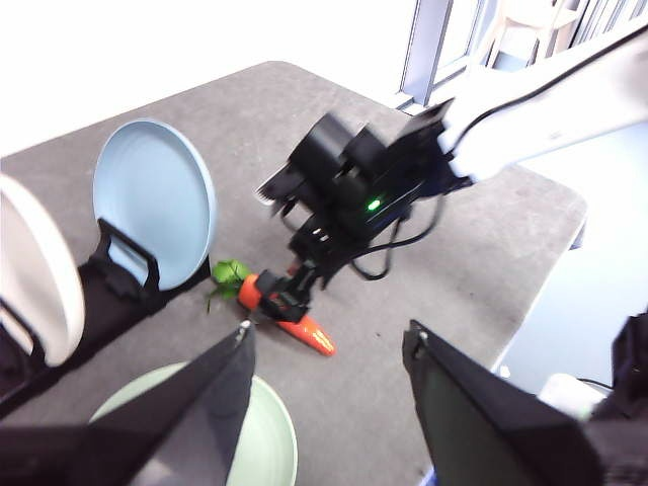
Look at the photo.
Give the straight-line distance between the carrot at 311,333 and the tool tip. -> Approximately 41.0 centimeters.
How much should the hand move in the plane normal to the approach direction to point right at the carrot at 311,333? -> Left 2.3 centimeters / down 21.4 centimeters.
